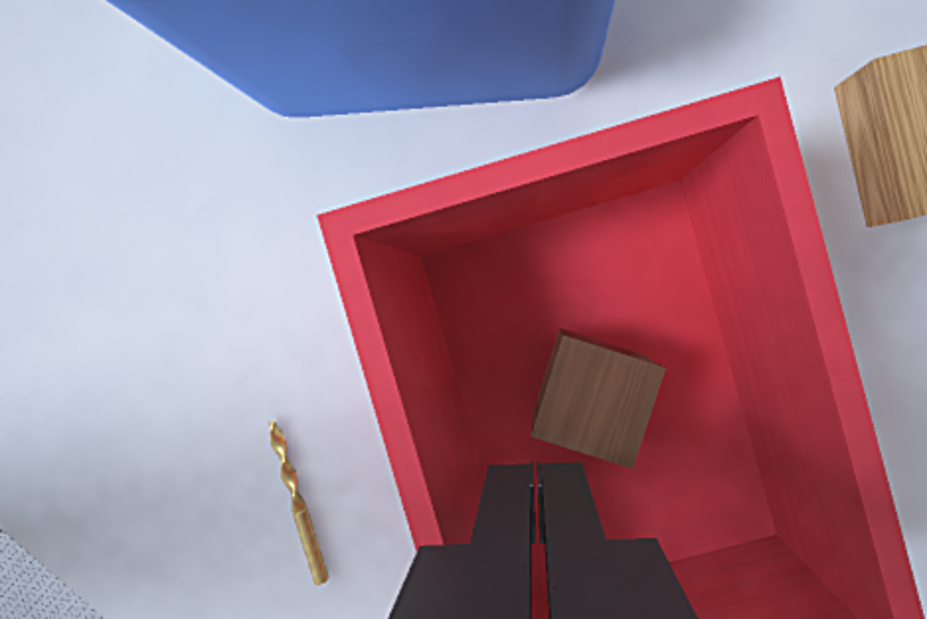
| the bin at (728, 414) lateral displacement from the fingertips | Right 8 cm. |
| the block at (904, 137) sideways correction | Right 13 cm. |
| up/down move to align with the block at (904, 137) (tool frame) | Up 12 cm. |
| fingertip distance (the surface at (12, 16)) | 29 cm. |
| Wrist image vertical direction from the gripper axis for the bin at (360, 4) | Up. |
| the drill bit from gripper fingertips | 11 cm. |
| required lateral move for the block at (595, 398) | Right. |
